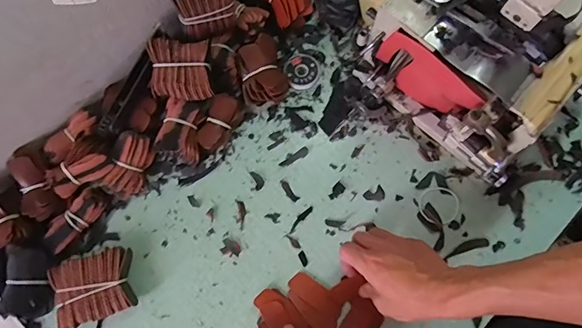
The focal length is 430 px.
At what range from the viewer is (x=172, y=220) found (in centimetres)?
55.1

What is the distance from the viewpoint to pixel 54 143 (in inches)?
21.02

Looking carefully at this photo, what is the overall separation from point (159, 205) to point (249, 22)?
268 mm

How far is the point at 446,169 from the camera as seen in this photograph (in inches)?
21.95

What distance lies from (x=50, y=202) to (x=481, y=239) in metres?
0.531

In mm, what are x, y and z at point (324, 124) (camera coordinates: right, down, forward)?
(46, -54, 576)

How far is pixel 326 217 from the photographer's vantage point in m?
0.548

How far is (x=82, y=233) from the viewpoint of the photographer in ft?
1.766

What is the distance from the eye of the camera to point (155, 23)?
0.539 m

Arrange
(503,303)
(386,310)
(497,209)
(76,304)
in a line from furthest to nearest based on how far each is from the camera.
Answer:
(497,209) → (76,304) → (386,310) → (503,303)

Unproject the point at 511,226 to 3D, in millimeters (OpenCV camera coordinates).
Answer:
(280, 79, 540)

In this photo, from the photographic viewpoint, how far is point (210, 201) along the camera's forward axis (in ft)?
1.826

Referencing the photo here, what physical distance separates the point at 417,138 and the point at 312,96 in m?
0.153

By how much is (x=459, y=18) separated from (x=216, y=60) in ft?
0.961

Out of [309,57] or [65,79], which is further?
[309,57]

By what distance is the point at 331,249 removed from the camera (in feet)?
1.768

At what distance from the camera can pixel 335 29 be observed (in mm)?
604

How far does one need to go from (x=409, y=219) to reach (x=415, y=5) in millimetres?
260

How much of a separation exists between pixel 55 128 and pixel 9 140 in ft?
0.182

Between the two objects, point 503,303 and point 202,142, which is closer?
point 503,303

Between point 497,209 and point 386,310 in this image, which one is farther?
point 497,209

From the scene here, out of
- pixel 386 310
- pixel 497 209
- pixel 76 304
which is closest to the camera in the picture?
pixel 386 310

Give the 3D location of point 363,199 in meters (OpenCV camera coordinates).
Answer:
(0.094, 0.046, 0.552)
